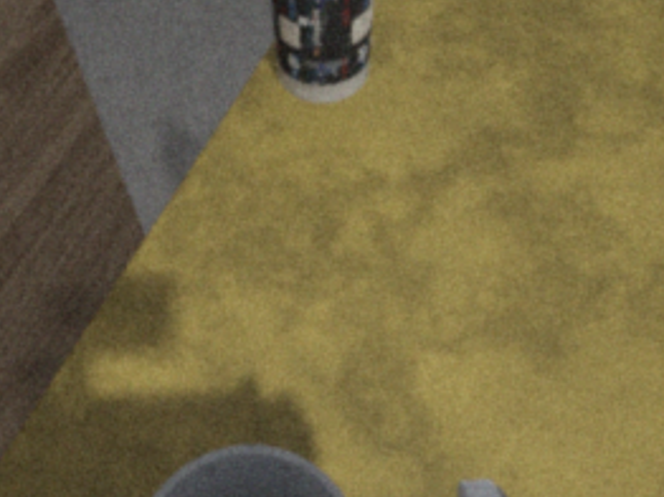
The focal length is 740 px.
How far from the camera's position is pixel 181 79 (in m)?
1.77

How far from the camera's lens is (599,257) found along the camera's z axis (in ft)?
1.33

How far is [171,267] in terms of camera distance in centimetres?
40.2

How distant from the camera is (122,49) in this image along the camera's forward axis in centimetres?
182.6

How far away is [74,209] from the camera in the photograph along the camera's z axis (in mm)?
970

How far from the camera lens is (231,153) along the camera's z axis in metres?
0.45

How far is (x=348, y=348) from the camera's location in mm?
377

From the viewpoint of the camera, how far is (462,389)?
0.37 m
